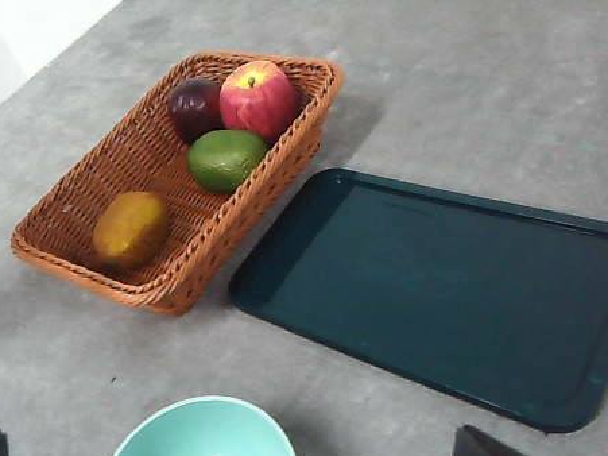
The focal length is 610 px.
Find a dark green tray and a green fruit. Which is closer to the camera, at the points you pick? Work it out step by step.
Dark green tray: pixel (506, 305), depth ≈ 40.5 cm
Green fruit: pixel (224, 157), depth ≈ 51.2 cm
Depths: 40.5 < 51.2
Closer: dark green tray
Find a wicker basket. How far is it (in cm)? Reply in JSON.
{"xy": [140, 154], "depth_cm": 59.5}
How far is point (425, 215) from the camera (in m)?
0.476
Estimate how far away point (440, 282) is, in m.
0.433
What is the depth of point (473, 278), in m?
0.426
